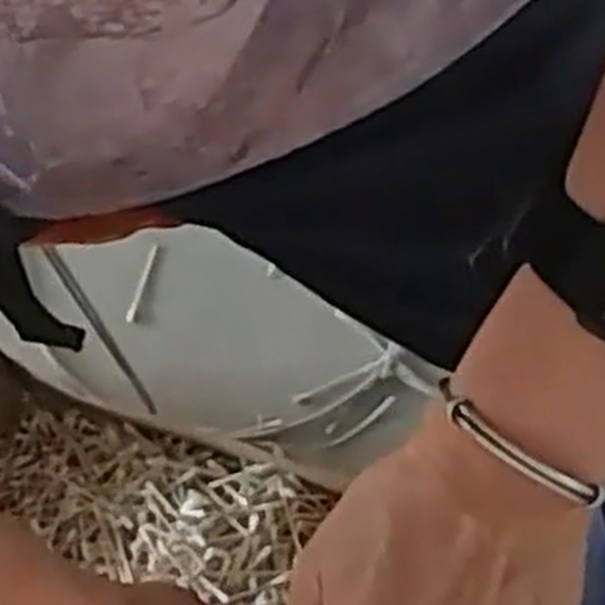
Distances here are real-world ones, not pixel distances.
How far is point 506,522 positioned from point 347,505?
0.05 metres

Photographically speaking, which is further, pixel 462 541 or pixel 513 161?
pixel 513 161

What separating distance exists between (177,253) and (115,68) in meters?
0.63

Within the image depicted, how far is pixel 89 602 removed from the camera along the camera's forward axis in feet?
1.06

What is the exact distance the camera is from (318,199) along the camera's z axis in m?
0.45

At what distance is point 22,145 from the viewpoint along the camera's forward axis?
0.34 meters

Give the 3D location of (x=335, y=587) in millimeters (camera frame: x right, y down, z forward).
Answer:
(9, 82, 321)

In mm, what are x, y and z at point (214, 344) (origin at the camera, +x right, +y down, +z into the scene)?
(-70, 35, 924)

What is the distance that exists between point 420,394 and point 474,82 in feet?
1.64

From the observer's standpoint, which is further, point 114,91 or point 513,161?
point 513,161

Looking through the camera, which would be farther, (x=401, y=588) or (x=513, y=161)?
(x=513, y=161)

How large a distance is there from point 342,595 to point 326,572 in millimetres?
10

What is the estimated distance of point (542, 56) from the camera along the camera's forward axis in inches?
16.07

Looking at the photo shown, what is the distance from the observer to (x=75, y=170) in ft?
1.17

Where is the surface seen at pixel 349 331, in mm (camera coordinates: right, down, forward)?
(38, 24, 916)

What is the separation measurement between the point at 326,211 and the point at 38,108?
5.68 inches

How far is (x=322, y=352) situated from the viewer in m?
0.91

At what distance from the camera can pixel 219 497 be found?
84.3 cm

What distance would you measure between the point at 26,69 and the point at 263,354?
612mm

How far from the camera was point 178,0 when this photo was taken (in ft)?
0.81

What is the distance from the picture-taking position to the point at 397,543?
1.050 feet
